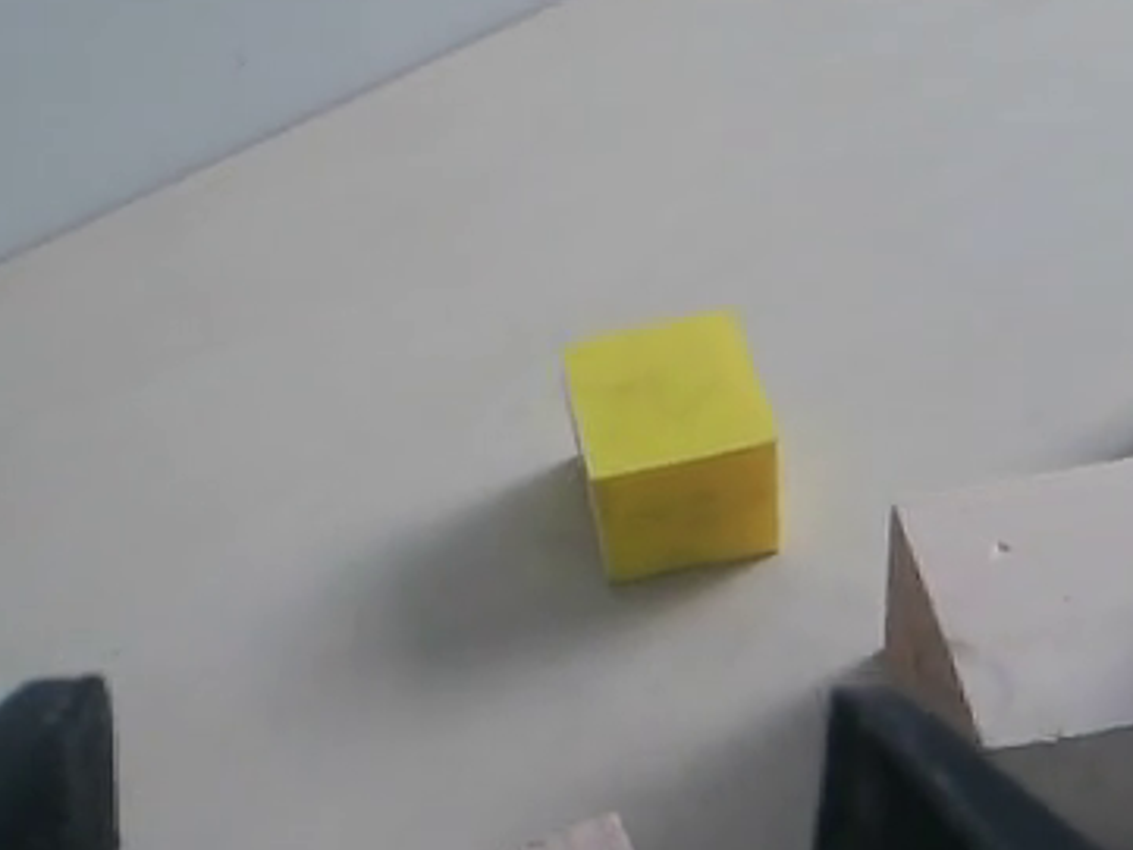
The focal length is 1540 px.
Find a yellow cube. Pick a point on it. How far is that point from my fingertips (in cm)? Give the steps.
Where the fingertips would meet: at (485, 796), depth ≈ 12.0 cm
Yellow cube: at (676, 431), depth ≈ 48.7 cm
Forward = object depth - fingertip depth = 48.7 - 12.0 = 36.7 cm
Right of the fingertips ≈ 6.5 cm
Down from the fingertips ≈ -1.7 cm
Straight-line distance = √(forward² + right² + down²) = √(36.7² + 6.5² + (-1.7)²) = 37.3 cm
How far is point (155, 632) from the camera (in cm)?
54.6
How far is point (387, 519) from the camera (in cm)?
56.1
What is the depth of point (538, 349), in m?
0.603
